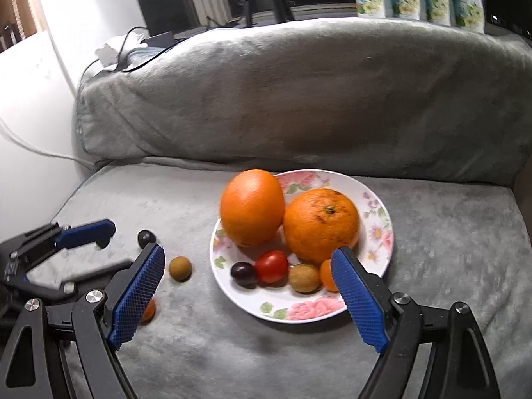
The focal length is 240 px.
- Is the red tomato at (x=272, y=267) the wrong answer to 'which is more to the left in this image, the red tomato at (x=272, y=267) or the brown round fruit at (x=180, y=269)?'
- Yes.
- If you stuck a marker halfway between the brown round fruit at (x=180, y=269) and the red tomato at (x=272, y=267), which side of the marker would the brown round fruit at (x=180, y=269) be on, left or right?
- Left.
